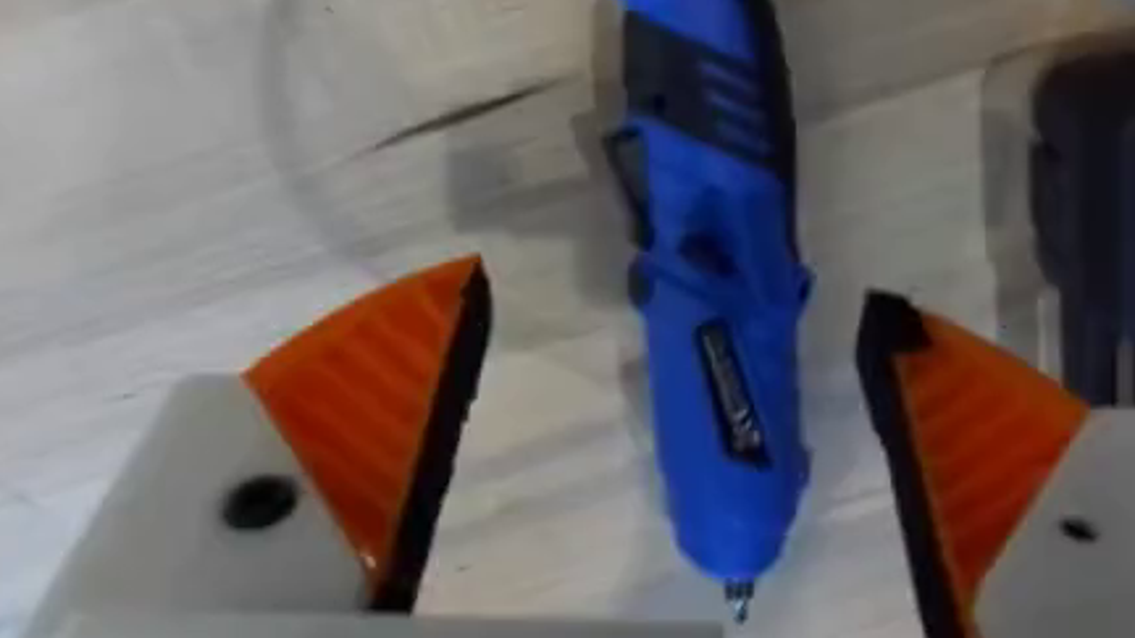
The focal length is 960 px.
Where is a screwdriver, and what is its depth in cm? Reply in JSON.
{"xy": [702, 274], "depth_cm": 27.2}
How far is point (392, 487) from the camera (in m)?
0.15
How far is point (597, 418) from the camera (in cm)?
32.7
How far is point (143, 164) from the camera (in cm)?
28.5
